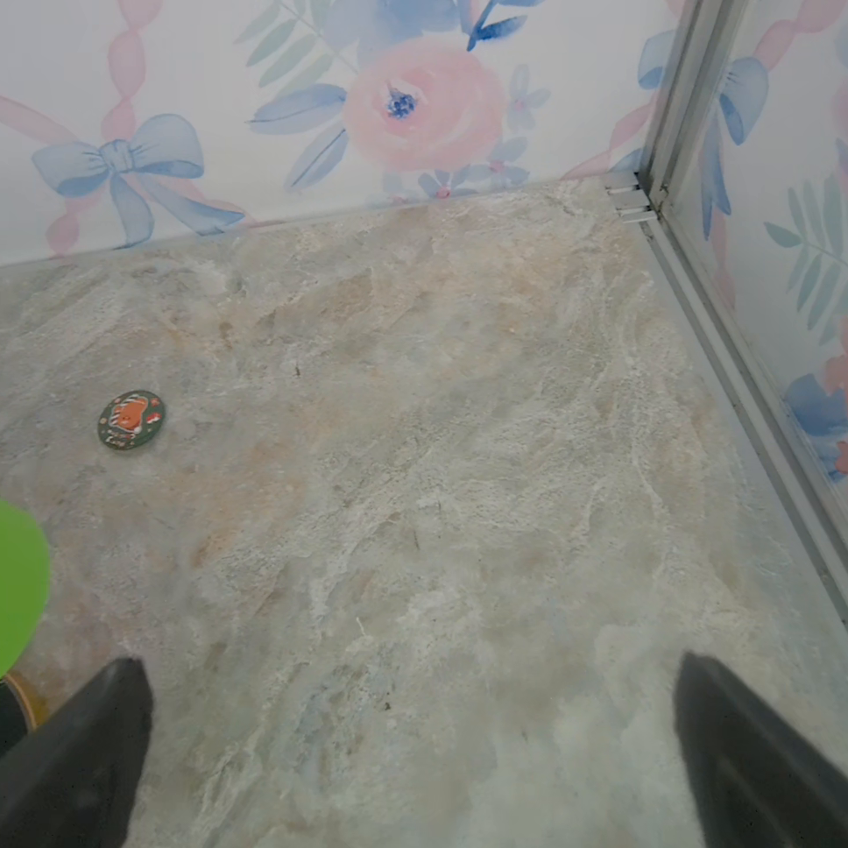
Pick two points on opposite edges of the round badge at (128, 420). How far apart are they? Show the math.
Physical size: about 4.9 cm
Endpoints: (98, 420), (162, 420)
Apparent size = 162 - 98 = 64 px
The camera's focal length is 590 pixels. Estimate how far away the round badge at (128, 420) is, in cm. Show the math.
Depth = focal length * physical size / apparent size = 590 * 4.9 / 64 = 45.2 cm
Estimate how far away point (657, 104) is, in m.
0.558
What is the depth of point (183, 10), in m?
0.441
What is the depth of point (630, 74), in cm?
53.4
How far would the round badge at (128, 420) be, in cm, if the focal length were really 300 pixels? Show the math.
Depth = focal length * physical size / apparent size = 300 * 4.9 / 64 = 23.0 cm
